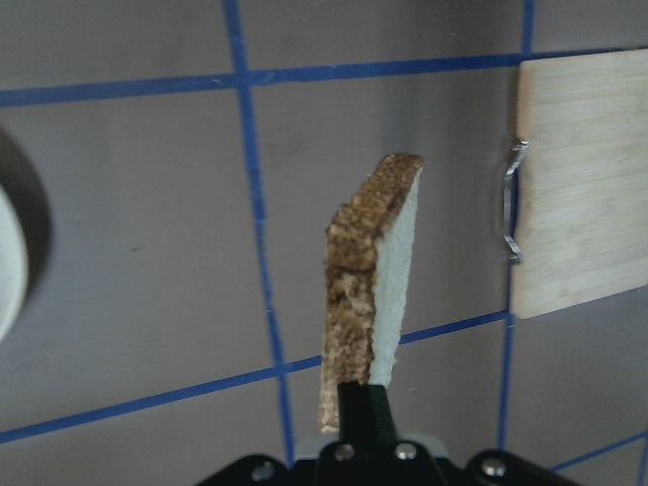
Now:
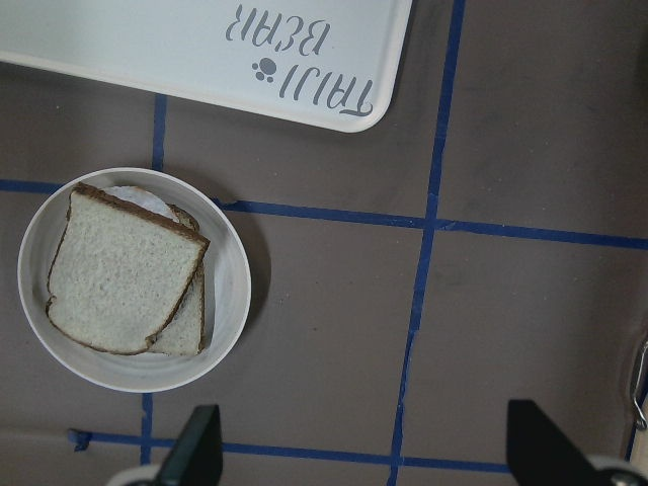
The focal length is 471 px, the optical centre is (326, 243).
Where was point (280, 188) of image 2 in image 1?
[16, 66]
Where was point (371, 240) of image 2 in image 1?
[171, 117]
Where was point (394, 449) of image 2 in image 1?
[276, 358]
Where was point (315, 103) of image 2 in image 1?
out of view
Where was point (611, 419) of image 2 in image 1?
[486, 261]
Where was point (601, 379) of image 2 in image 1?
[470, 222]
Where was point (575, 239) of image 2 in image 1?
[417, 68]
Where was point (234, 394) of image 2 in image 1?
[52, 357]
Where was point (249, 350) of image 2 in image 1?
[52, 299]
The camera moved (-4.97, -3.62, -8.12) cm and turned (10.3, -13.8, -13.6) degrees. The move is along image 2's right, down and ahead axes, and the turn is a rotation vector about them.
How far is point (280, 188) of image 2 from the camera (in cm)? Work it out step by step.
Match in image 1: (16, 66)
Lens distortion: small
With the camera's turn undone = (16, 66) rotated by (-10.3, 13.8, 13.6) degrees = (201, 126)
Disparity in x = 201 - 280 = -79 px
Pixels from centre = 201 - 326 = -125 px
Depth = (focal length * move right - pixels from centre * move ahead) / disparity = (471 * (-4.97) - (-125) * (-8.12)) / (-79) = (-2340.87 - 1015) / (-79) = -3355.87 / (-79) = 42.5 cm
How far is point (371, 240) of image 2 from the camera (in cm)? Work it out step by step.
Match in image 1: (171, 117)
Lens distortion: small
With the camera's turn undone = (171, 117) rotated by (-10.3, 13.8, 13.6) degrees = (313, 190)
Disparity in x = 313 - 371 = -58 px
Pixels from centre = 313 - 326 = -13 px
Depth = (focal length * move right - pixels from centre * move ahead) / disparity = (471 * (-4.97) - (-13) * (-8.12)) / (-58) = (-2340.87 - 105.56) / (-58) = -2446.43 / (-58) = 42.2 cm
